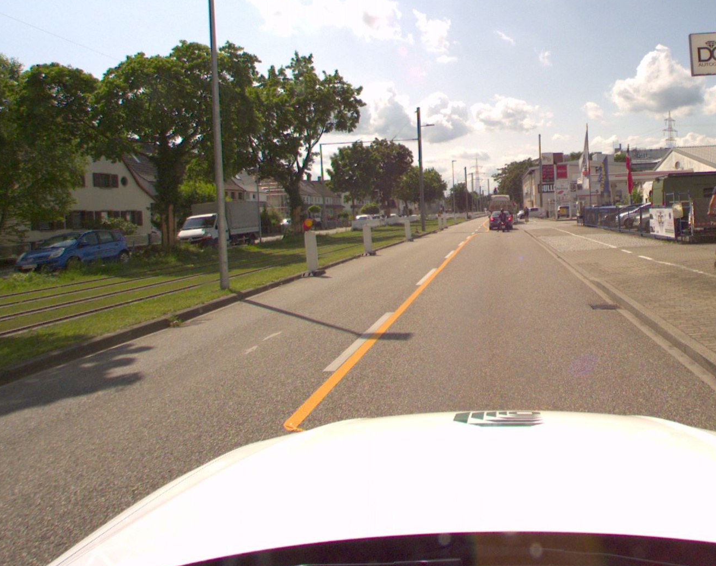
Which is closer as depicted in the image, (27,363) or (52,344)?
(27,363)

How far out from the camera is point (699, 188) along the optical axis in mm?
18874

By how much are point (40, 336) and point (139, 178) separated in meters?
50.8

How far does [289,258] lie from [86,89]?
441 inches

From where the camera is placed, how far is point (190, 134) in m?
27.0

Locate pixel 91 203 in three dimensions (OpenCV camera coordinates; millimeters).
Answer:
(-18164, -5957, 43412)

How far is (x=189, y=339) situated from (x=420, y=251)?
45.4ft

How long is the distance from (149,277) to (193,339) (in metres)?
10.9

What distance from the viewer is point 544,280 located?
10983 millimetres

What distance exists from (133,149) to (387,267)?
15.6 meters

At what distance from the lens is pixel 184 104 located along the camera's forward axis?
25424 mm

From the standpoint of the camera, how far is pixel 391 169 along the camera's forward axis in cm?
7140

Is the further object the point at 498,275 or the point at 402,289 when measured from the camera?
the point at 498,275

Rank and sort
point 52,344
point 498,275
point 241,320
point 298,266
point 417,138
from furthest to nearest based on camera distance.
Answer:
1. point 417,138
2. point 298,266
3. point 498,275
4. point 241,320
5. point 52,344

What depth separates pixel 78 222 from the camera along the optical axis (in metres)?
39.0

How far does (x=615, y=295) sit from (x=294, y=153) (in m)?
34.9

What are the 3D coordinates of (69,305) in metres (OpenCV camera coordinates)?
(-5.63, 0.32, 12.91)

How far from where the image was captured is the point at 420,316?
25.8 ft

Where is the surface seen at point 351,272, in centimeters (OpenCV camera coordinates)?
(-1, -33, 1521)

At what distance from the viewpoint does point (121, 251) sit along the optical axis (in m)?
24.7

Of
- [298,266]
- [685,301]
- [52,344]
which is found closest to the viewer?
[685,301]

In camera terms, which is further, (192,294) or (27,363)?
(192,294)

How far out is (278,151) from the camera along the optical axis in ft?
125
